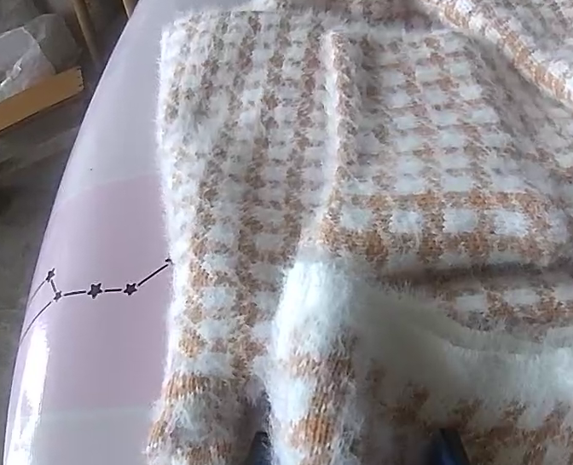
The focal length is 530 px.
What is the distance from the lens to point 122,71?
280 mm

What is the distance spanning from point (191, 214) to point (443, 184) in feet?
0.237

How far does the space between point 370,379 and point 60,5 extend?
5.450 ft

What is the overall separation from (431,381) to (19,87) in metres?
1.259

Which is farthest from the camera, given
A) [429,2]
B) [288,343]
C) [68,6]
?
[68,6]

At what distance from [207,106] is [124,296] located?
0.074 meters

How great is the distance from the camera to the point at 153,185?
0.208 metres

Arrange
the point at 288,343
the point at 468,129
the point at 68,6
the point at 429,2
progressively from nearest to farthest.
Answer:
1. the point at 288,343
2. the point at 468,129
3. the point at 429,2
4. the point at 68,6

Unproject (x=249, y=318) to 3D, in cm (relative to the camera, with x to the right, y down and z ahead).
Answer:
(-0.9, 2.1, 12.6)

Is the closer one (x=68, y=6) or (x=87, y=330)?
(x=87, y=330)

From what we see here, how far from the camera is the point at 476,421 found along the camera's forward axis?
0.353 feet

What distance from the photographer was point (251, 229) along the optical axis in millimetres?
146

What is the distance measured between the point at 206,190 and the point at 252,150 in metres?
0.022

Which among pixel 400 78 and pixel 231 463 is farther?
pixel 400 78

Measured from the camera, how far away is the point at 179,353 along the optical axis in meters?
0.123

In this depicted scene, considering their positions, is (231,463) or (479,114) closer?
(231,463)

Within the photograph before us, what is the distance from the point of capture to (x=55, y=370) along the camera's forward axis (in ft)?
0.516

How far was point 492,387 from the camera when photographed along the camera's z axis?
0.363ft

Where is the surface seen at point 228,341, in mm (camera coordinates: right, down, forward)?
(-14, 26, 123)

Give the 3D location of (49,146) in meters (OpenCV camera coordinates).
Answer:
(-0.487, -0.191, 0.991)

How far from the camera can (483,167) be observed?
138 mm

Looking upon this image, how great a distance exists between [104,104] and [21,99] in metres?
0.816

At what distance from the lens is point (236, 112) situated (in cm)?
18.3
